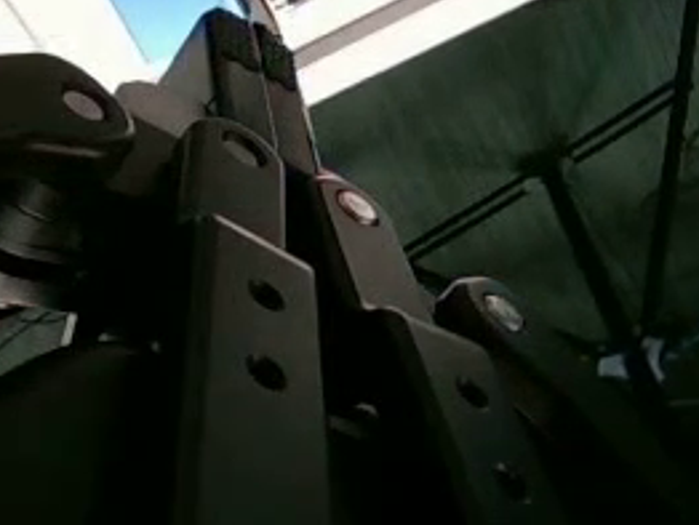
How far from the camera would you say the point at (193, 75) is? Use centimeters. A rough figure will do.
Close to 15 centimeters.
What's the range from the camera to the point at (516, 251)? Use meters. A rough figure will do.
Maybe 1.47 meters.
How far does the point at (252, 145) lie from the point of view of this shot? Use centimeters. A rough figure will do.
Maybe 12 centimeters.
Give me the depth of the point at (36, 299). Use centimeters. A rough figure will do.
It's 11 centimeters away.
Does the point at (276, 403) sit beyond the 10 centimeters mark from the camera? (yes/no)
no
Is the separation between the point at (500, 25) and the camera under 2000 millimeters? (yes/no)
yes
